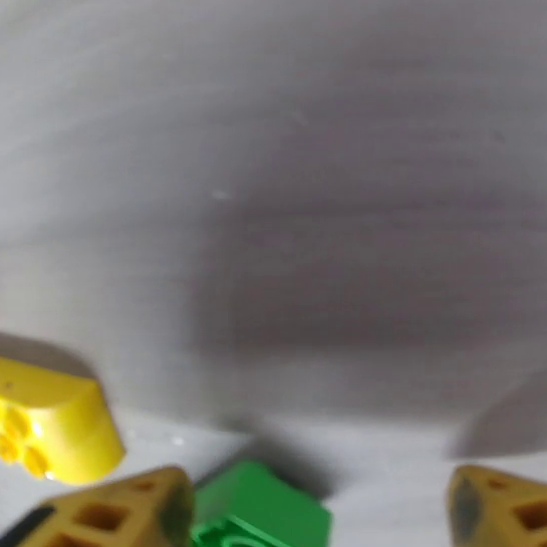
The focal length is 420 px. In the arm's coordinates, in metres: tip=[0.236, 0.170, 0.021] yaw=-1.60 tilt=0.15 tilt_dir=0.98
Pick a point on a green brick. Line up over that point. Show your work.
Green brick: pixel (258, 535)
Spot straight below the gripper: (340, 454)
Error right in the image ≈ -0.017 m
Error up in the image ≈ -0.007 m
Image right, in the arm's axes = (cos(yaw), sin(yaw)) = (cos(-1.60), sin(-1.60)) = (-0.029, -1.000)
Image up, in the arm's axes = (-sin(yaw), cos(yaw)) = (1.000, -0.029)
Move = error right × image right + error up × image up = -0.017 × (-0.029, -1.000) + (-0.007) × (1.000, -0.029) = (-0.007, 0.017) m
Goal = tip + move = (0.236, 0.170) + (-0.007, 0.017) = (0.229, 0.187) m
Distance to move = √((-0.007)² + 0.017²) = 0.018 m
Lined up before the move (within 0.02 m)? 0.018 < 0.02, so yes
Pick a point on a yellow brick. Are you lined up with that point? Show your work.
Yellow brick: pixel (43, 416)
Spot straight below the gripper: (340, 454)
Error right in the image ≈ -0.078 m
Error up in the image ≈ 0.013 m
Image right, in the arm's axes = (cos(yaw), sin(yaw)) = (cos(-1.60), sin(-1.60)) = (-0.029, -1.000)
Image up, in the arm's axes = (-sin(yaw), cos(yaw)) = (1.000, -0.029)
Move = error right × image right + error up × image up = -0.078 × (-0.029, -1.000) + 0.013 × (1.000, -0.029) = (0.015, 0.078) m
Goal = tip + move = (0.236, 0.170) + (0.015, 0.078) = (0.251, 0.248) m
Distance to move = √(0.015² + 0.078²) = 0.079 m
Lined up (within 0.02 m)? 0.079 ≥ 0.02, so no
